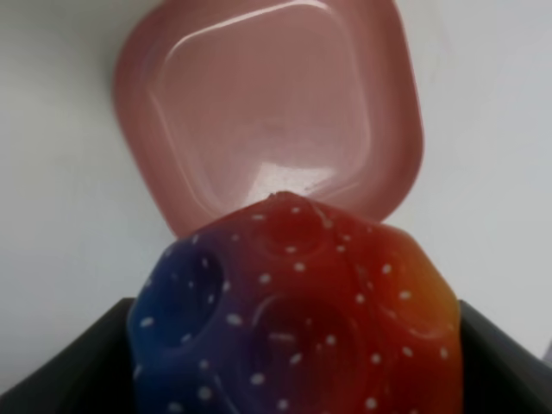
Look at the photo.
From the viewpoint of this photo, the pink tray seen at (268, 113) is 25.3 cm away.
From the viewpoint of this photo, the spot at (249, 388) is 7.6 cm away.
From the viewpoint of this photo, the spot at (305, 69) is 25.0 cm away.
